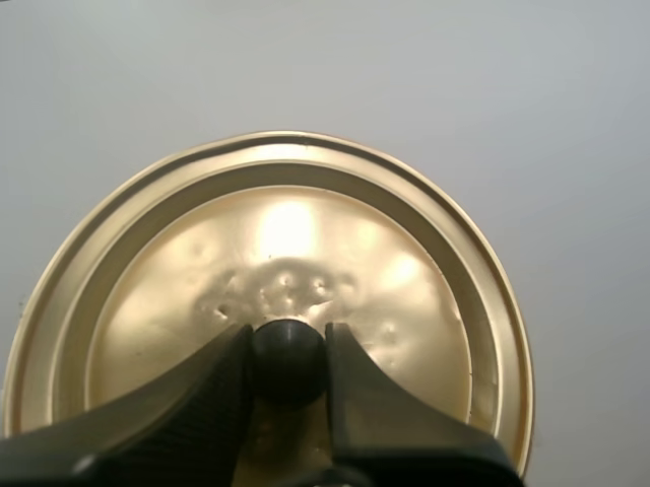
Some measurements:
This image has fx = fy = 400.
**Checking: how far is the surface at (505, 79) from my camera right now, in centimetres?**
26.4 centimetres

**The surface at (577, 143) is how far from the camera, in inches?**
9.9 inches

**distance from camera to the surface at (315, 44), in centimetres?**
25.7 centimetres

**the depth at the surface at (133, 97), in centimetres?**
23.0 centimetres

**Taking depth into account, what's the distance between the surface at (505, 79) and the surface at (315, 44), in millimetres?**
129 millimetres

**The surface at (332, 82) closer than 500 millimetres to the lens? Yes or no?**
yes

